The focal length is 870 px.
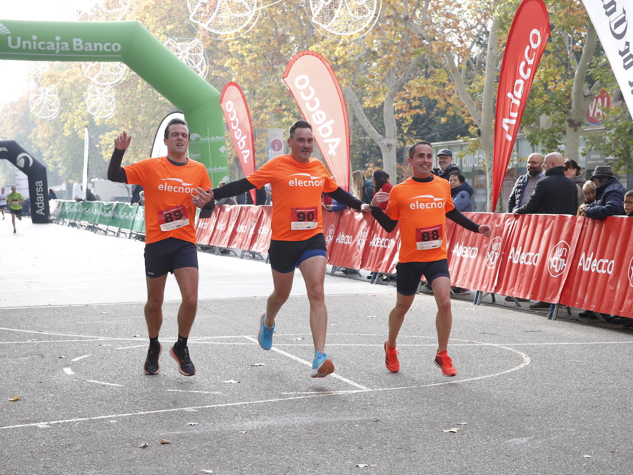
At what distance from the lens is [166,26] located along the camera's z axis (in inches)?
2111

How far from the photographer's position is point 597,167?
10.6 meters

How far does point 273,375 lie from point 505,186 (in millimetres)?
38260

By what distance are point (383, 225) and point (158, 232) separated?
70.5 inches

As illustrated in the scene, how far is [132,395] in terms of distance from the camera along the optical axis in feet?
20.2

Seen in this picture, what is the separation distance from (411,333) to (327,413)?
362cm

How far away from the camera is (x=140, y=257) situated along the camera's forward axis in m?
20.1

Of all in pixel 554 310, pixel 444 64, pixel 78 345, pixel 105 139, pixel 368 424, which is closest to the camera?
pixel 368 424

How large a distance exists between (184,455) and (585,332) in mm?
5786

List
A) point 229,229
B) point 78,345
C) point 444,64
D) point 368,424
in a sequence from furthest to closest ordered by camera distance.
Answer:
point 444,64 → point 229,229 → point 78,345 → point 368,424

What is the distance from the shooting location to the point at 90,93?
56.2 m

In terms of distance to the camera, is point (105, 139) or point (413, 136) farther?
point (105, 139)

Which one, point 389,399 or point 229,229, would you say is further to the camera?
point 229,229

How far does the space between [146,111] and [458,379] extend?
56366mm

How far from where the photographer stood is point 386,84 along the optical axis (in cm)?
3539

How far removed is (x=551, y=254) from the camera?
10.5m

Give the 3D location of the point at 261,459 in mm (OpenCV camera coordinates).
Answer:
(-293, 1171, 4578)

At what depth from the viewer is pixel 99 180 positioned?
67189 mm

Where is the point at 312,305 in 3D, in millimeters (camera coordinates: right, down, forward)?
(-28, 524, 6680)

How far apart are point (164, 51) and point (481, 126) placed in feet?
29.2

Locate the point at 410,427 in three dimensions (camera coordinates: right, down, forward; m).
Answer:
(0.57, 1.15, 5.25)

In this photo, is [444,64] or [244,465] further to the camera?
[444,64]

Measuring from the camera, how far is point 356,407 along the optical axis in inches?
228
